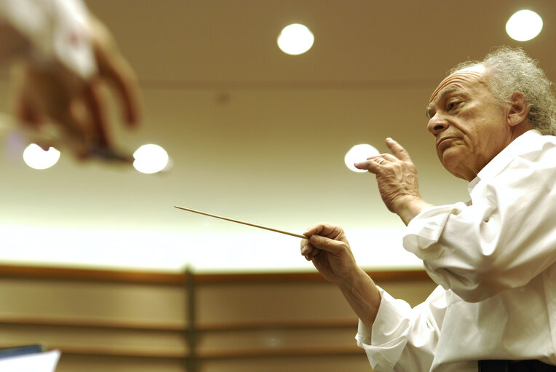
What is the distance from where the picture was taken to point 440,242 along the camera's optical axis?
129 cm

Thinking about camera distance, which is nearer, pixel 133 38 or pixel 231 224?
pixel 133 38

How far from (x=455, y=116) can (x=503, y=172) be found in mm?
291

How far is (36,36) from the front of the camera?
1.52 feet

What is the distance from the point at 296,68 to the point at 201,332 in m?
2.19

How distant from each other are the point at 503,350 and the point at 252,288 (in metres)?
3.53

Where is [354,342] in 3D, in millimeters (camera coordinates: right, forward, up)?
(559, 4609, -1139)

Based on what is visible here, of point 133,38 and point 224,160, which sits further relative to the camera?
point 224,160

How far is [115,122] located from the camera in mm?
3270

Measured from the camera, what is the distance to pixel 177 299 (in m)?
4.64

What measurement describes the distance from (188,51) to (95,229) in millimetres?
1931

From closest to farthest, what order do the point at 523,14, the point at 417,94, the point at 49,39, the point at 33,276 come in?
the point at 49,39 → the point at 523,14 → the point at 417,94 → the point at 33,276

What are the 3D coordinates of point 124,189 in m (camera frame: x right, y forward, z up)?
(-1.03, 4.26, -0.02)

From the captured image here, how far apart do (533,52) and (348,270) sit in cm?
220

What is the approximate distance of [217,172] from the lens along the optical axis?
4.20 m

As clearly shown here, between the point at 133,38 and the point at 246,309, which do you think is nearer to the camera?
the point at 133,38

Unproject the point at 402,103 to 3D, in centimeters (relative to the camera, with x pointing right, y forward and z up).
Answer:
(73, 368, 48)

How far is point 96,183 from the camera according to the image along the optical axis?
420 centimetres

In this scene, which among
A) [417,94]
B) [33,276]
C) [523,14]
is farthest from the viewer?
[33,276]

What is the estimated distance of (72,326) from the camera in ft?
14.6

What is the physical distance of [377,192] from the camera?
174 inches

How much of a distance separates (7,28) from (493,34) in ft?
10.1

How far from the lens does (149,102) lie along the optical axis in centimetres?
361
